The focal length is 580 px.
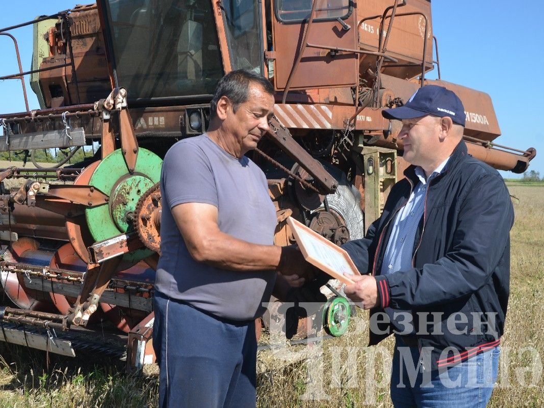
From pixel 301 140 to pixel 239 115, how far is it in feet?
12.6

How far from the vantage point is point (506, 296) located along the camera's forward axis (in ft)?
7.23

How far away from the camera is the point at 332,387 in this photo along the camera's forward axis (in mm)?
3729

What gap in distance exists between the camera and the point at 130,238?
3.88m

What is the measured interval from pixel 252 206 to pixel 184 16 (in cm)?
349

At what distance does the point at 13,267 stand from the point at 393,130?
162 inches

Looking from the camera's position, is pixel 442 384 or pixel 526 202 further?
pixel 526 202

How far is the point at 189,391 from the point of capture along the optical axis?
224 centimetres

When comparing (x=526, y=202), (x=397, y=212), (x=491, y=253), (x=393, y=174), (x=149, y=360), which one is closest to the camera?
(x=491, y=253)

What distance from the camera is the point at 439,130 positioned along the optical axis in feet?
7.38

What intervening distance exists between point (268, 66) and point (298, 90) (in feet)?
1.43

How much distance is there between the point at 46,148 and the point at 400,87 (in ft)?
14.9

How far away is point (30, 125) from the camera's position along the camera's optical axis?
487 cm

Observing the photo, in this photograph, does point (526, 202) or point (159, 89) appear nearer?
point (159, 89)

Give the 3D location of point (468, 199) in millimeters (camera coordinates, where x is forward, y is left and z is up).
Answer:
(2098, -713, 15)

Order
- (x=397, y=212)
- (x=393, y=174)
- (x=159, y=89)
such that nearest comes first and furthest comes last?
1. (x=397, y=212)
2. (x=159, y=89)
3. (x=393, y=174)

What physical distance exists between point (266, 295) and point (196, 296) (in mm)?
364

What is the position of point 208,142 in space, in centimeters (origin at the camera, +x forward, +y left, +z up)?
(232, 25, 25)

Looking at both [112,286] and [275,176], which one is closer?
[112,286]

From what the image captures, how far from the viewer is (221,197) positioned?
2.22 m

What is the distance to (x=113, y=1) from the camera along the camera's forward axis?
18.4 ft

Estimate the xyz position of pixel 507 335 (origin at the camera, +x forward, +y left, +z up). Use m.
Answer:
(4.39, -1.78, -1.00)

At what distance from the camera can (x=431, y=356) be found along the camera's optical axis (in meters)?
2.15
